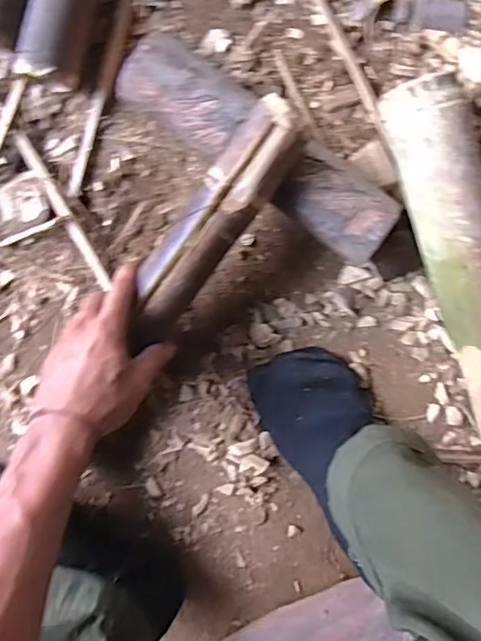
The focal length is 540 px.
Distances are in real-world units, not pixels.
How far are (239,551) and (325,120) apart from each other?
0.44 metres

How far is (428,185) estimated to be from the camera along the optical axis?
43.7 cm

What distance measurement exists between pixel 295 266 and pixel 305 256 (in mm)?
14

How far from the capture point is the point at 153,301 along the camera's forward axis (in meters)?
0.46

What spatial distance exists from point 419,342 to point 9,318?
1.323ft

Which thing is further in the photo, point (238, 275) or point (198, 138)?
point (238, 275)

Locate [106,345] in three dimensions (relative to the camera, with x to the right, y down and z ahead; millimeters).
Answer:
(-101, 14, 427)

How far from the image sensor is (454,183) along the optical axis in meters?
0.43

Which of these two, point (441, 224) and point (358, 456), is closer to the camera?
point (358, 456)

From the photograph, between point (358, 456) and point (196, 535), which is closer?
point (358, 456)

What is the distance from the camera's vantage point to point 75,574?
497 millimetres

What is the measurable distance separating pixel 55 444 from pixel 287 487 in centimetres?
25.7

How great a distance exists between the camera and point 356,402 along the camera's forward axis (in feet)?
1.70

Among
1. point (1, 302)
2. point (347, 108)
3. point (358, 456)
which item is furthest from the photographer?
point (1, 302)

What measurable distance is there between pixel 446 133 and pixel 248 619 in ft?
1.67

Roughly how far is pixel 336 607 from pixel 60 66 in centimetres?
55.8

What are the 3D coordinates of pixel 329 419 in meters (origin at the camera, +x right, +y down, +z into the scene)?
(0.085, 0.087, 0.513)

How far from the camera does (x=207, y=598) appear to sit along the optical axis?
589 millimetres

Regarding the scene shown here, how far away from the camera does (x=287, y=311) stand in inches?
20.93

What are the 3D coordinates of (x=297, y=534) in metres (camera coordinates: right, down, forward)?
(0.060, 0.206, 0.575)

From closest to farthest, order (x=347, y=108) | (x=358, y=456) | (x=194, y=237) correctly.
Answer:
(x=358, y=456) < (x=194, y=237) < (x=347, y=108)

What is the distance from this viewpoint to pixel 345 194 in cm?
46.0

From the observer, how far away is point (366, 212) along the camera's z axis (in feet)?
1.50
